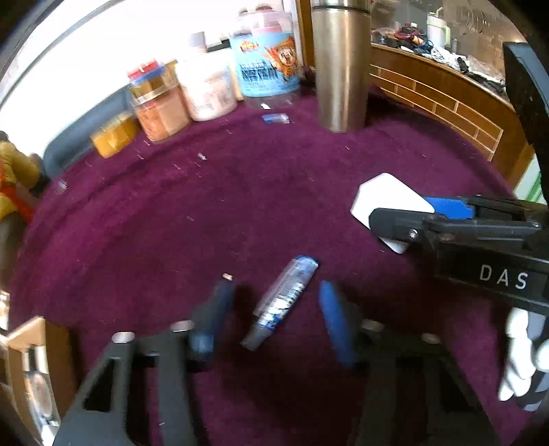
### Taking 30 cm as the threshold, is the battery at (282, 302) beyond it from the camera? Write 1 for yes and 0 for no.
0

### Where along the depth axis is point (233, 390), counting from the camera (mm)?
The camera sees point (233, 390) at a depth of 94 mm.

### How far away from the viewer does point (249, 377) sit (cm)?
Looking through the camera, point (249, 377) is about 9.8 cm away.

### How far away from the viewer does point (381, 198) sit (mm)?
From the lens, point (381, 198) is about 124 mm away.

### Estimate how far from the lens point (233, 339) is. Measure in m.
Point (233, 339) has a depth from the camera of 0.112 m.

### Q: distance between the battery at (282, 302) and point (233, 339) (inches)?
Straight-line distance, the battery at (282, 302) to point (233, 339): 1.5 in.

